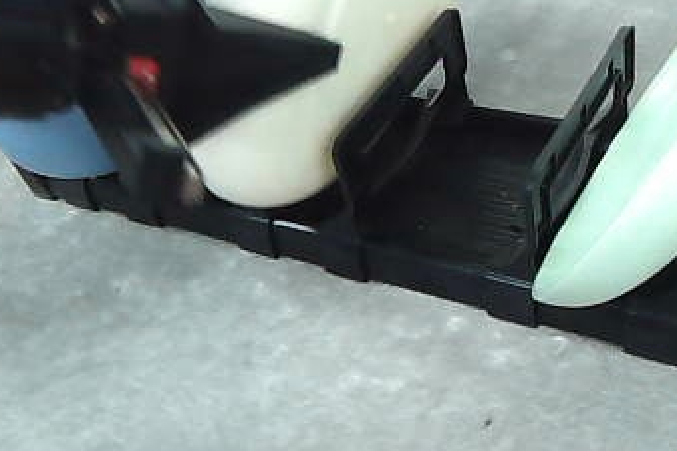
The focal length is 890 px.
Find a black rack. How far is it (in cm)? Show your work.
Location: (451, 195)
Edges: (385, 280), (456, 14)
Size in the image = sqrt((456 - 385)^2 + (280 - 14)^2) = 275 px
Physical size ≈ 12.9 cm
Distance from the camera = focal length * physical size / size in the image = 890 * 12.9 / 275 = 41.7 cm
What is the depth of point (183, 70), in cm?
29.7
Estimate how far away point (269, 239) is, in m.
0.434
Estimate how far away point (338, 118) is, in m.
0.367
